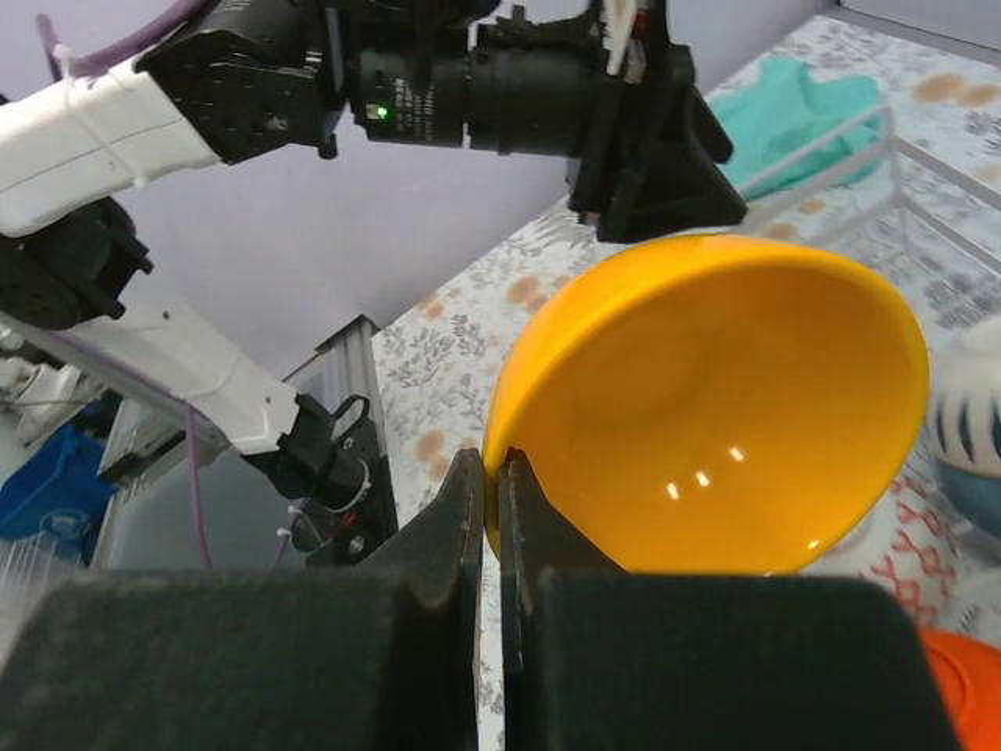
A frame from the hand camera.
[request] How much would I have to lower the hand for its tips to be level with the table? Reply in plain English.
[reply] The tips are 12.9 inches up.
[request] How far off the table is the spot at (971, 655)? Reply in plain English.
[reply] Its height is 4.0 inches.
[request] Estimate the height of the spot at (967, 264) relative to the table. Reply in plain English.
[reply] It's 0.0 inches up.
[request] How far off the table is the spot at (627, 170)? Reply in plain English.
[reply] It's 10.8 inches up.
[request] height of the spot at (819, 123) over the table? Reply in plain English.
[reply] Its height is 1.9 inches.
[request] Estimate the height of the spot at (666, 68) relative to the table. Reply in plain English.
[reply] Its height is 12.1 inches.
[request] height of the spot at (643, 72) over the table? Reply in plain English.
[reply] Its height is 12.1 inches.
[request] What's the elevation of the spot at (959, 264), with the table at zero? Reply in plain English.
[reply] It's 0.0 inches up.
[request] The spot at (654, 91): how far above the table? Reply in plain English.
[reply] Its height is 11.9 inches.
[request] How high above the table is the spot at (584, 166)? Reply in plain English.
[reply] It's 11.0 inches up.
